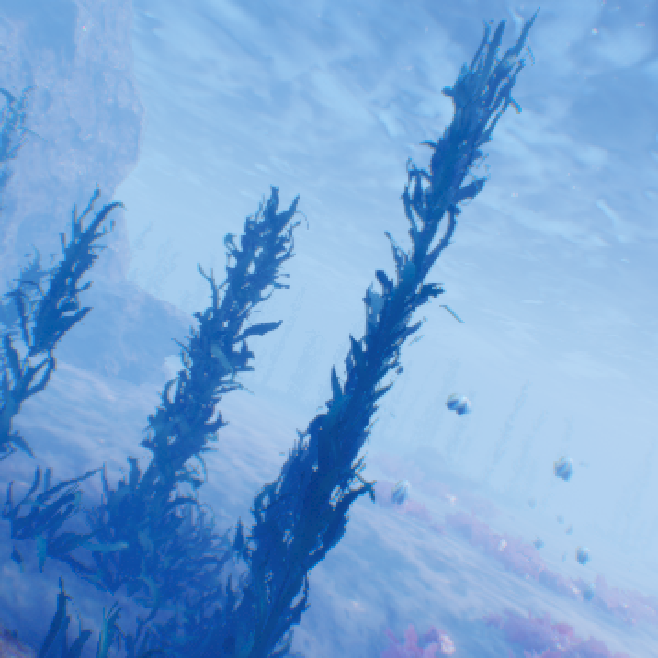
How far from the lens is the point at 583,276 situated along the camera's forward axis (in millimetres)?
29690

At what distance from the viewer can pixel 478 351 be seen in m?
68.2

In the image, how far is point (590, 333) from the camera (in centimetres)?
3968

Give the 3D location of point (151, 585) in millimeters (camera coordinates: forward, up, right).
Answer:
(7496, -3246, -2256)

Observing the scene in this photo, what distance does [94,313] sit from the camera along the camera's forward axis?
802 inches

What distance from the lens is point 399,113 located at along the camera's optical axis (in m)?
21.2

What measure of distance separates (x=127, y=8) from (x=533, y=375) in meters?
58.8

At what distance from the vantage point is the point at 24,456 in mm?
9286

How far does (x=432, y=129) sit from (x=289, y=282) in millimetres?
58293

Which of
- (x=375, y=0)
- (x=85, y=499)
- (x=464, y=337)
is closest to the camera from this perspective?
(x=85, y=499)

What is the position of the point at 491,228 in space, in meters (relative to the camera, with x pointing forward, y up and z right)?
(28.59, 4.90, 7.89)

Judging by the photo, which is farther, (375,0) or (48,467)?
(375,0)

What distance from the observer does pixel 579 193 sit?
70.5ft

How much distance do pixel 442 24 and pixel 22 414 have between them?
13.9m

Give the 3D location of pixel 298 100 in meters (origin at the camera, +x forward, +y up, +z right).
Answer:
(23.68, 9.30, -1.24)

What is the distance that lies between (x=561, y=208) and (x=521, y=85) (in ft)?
25.8

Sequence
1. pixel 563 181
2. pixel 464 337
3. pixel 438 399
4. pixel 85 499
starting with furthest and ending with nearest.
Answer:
1. pixel 464 337
2. pixel 438 399
3. pixel 563 181
4. pixel 85 499

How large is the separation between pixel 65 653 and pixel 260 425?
59.6 ft

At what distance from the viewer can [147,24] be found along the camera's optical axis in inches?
896

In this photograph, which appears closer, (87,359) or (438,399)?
(87,359)

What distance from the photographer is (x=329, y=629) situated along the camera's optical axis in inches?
385

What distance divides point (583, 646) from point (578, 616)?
3488mm
